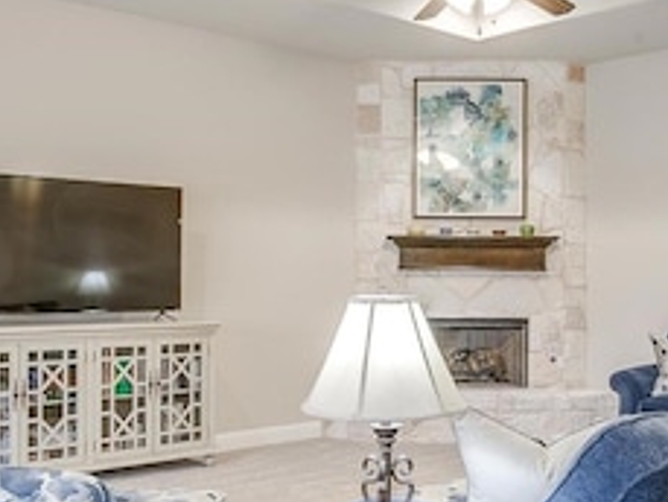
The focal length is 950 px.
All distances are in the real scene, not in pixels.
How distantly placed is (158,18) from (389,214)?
2.17 metres

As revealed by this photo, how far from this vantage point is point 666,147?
6824 millimetres

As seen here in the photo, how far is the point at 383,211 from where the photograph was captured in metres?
7.23

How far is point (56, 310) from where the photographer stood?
18.5 feet

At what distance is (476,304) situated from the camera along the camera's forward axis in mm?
7187

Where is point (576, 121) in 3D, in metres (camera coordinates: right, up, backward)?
(1.89, 1.00, -7.25)

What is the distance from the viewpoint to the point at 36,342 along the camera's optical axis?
5300 millimetres

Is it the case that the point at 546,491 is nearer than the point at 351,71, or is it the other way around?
the point at 546,491

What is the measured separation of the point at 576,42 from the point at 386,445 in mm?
5175

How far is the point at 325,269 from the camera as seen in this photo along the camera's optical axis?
23.4 ft

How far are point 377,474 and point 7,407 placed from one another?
360 centimetres

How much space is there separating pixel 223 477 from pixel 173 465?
0.47 meters

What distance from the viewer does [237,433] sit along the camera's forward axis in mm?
6577

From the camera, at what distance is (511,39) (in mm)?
6613

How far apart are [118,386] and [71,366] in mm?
301

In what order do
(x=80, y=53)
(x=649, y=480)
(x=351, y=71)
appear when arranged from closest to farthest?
(x=649, y=480), (x=80, y=53), (x=351, y=71)

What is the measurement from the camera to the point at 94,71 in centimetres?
606

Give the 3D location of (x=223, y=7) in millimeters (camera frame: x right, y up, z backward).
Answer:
(-664, 1496, -6011)

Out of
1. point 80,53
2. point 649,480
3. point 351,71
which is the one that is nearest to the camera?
point 649,480

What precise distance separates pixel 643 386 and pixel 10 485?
4.98 m

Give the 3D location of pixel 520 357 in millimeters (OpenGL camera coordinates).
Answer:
(1458, -830, -7196)

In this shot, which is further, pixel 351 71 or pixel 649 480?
pixel 351 71
